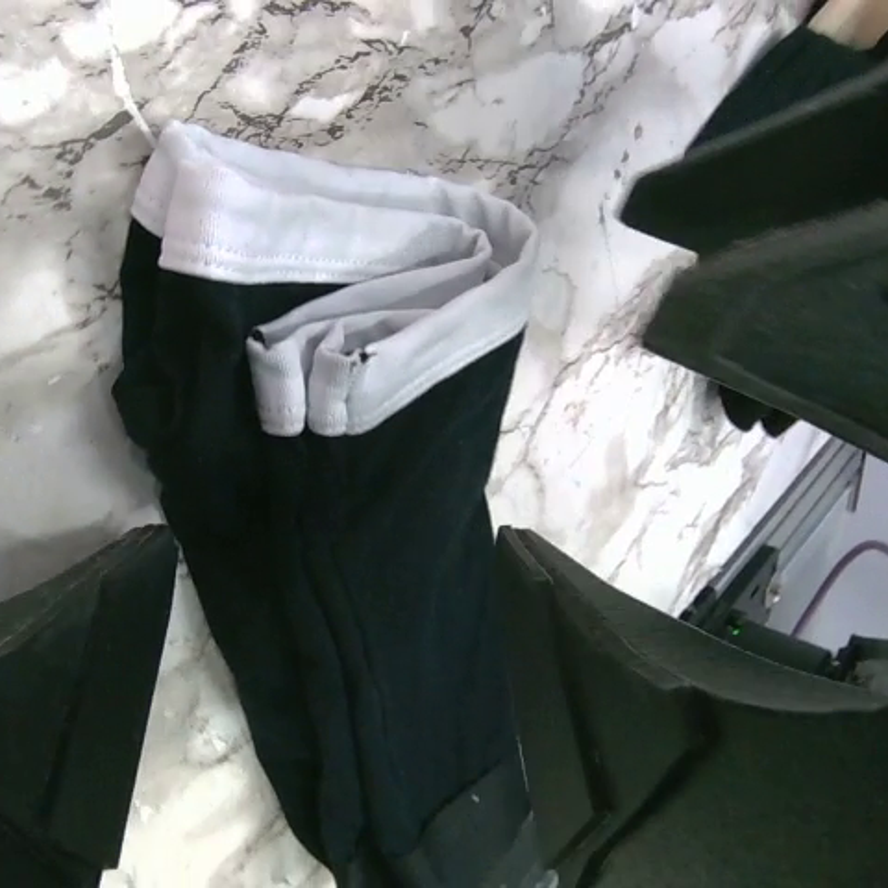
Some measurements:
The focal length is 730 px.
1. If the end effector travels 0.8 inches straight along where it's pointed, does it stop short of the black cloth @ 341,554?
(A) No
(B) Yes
A
